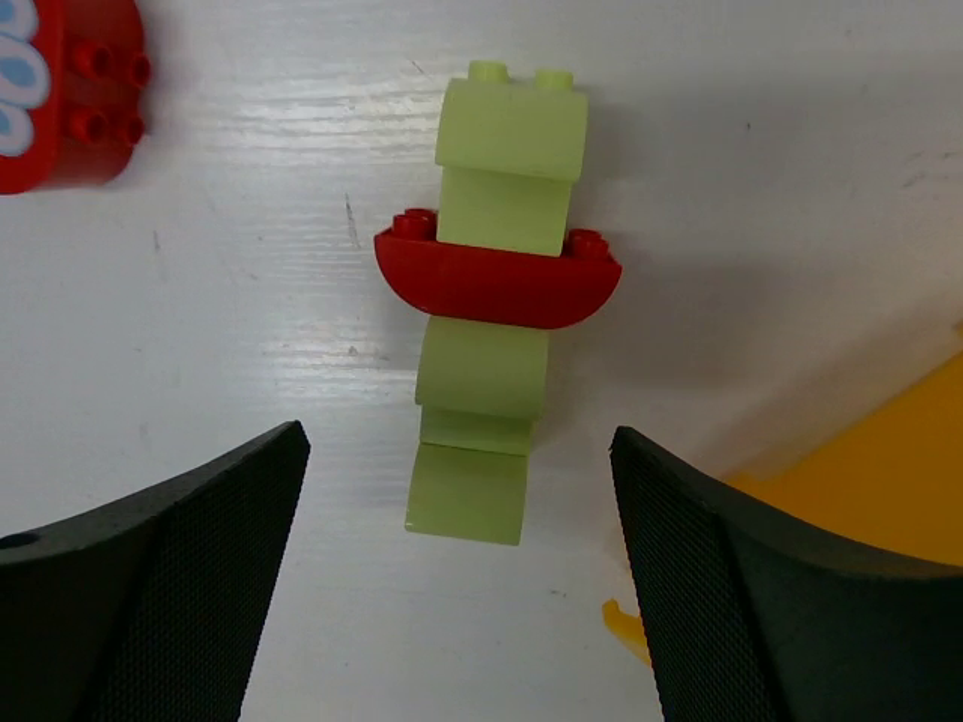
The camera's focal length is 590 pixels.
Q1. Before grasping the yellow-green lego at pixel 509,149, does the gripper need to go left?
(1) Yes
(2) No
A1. 2

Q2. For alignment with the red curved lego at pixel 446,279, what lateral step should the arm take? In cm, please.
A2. left by 0.3 centimetres

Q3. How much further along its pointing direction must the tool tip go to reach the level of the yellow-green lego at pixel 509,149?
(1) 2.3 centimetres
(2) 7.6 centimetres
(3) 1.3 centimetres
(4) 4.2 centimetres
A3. 4

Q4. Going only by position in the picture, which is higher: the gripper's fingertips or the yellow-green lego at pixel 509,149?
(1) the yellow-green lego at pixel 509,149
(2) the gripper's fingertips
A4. 1

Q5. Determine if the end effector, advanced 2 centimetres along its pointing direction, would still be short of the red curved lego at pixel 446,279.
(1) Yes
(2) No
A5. 1

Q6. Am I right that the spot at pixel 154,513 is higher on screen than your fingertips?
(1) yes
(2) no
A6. 2

